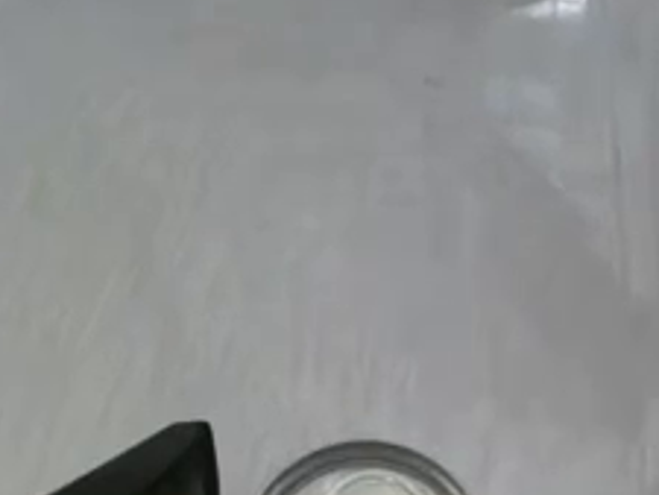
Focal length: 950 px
How far into the scene is the surface at (x=651, y=144), counting from the camera? Roughly is fine.

406mm

farther from camera: the surface at (x=519, y=361) than the surface at (x=291, y=115)? (Y/N)

N

The surface at (x=654, y=19) — depth? Roughly is fine.

443mm

camera to the surface at (x=467, y=297) distance pls
Roughly is fine.

373mm

From the surface at (x=112, y=33), how far is the surface at (x=651, y=144)? Roughly is fine.

247mm

